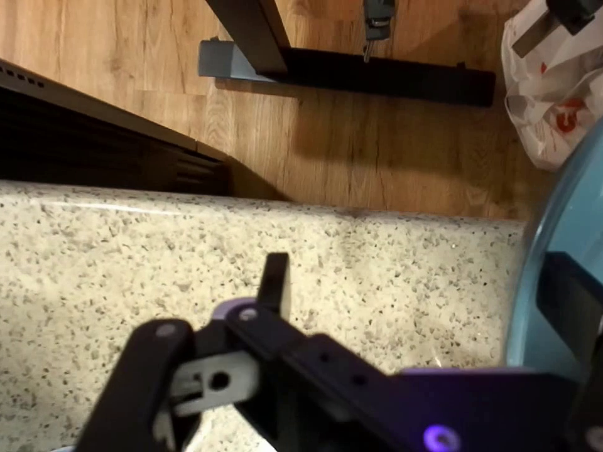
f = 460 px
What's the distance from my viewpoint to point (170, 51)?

1.127m.

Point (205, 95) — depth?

1.131m.

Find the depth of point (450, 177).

1.090m.

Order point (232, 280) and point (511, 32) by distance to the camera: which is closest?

Point (232, 280).

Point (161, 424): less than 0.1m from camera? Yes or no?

Yes.

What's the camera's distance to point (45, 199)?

0.300m.

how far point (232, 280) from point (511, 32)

0.987m.

